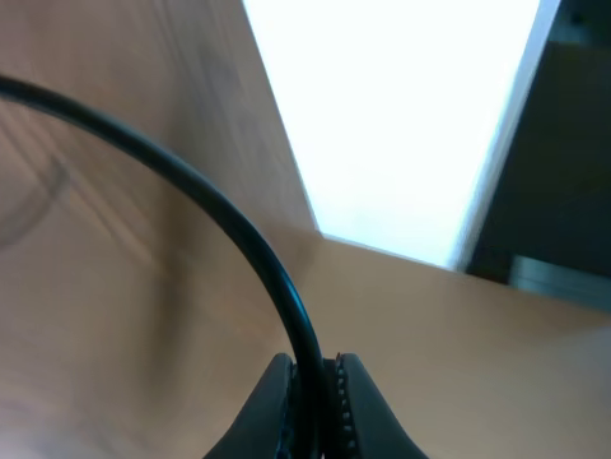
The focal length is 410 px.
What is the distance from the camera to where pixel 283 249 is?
2.997 feet

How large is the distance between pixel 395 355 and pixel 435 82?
63.9 centimetres

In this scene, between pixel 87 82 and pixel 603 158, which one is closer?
pixel 87 82

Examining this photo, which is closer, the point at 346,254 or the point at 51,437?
the point at 51,437

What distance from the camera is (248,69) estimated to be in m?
0.61

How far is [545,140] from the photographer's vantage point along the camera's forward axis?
1.61 m

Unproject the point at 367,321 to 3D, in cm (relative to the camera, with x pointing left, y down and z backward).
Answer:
(-15.1, 22.6, -100.9)

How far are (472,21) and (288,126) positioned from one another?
37.5 cm

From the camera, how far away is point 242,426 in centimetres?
6.2

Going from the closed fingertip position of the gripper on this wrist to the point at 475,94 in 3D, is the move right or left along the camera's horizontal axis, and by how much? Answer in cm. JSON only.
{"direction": "right", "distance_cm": 22.3}

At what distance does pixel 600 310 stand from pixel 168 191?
956mm

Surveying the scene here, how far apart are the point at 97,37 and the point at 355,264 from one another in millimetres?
825

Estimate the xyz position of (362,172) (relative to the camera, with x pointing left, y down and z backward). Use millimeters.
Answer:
(-110, -109, -798)

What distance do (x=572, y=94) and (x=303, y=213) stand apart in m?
1.44

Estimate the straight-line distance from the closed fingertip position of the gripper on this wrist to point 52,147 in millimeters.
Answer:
364

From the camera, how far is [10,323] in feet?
1.22

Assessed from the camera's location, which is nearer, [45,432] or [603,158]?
[45,432]

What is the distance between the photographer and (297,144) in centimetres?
79.6

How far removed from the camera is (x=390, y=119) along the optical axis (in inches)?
25.24

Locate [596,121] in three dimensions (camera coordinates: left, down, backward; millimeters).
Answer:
(-1169, -433, -1615)

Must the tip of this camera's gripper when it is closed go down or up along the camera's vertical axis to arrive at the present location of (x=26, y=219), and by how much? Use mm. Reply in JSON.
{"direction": "up", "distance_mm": 42}

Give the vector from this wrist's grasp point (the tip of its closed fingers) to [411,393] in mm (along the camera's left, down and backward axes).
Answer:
(-235, 330, -816)

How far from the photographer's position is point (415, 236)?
944 millimetres

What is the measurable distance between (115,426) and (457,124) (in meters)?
0.63

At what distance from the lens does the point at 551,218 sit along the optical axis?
1443mm

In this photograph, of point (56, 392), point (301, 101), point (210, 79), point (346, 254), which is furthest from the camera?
point (346, 254)

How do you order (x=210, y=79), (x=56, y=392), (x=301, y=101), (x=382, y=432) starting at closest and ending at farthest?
1. (x=382, y=432)
2. (x=56, y=392)
3. (x=210, y=79)
4. (x=301, y=101)
